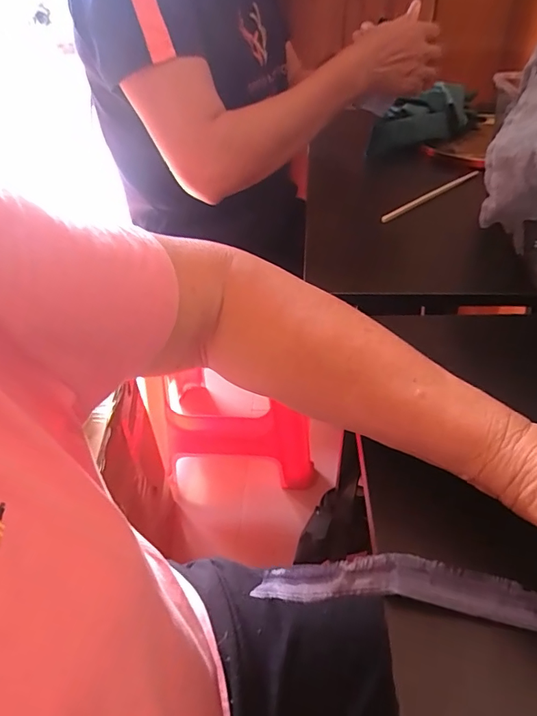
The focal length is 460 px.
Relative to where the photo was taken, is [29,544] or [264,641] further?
[264,641]

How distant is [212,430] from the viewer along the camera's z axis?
1.099 metres

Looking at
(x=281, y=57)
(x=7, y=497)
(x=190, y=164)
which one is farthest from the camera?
(x=281, y=57)

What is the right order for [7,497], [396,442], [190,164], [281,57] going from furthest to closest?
[281,57] → [190,164] → [396,442] → [7,497]

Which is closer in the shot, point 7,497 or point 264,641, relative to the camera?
point 7,497

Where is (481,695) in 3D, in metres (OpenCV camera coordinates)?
(0.097, 0.154, 0.211)

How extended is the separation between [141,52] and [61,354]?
44.4 centimetres

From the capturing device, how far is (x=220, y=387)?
1429mm

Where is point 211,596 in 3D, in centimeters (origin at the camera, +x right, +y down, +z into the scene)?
(-4.8, 20.2, 39.3)

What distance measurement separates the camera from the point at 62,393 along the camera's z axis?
0.843 ft

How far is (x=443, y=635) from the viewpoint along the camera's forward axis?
0.233 metres

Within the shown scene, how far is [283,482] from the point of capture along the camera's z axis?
115.5 cm

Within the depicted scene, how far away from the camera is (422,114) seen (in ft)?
2.774

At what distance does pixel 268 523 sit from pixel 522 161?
103.6 cm

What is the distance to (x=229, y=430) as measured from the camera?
1090 mm

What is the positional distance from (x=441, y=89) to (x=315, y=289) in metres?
0.767

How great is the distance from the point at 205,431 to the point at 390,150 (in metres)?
0.713

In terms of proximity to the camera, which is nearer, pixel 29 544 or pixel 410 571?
pixel 29 544

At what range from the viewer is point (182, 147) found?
55.9 centimetres

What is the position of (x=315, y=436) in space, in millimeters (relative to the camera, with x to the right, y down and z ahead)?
(120, 201, 1189)

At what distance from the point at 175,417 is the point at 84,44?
73.8cm

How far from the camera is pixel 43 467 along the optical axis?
0.211 meters

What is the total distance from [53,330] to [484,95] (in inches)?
41.67
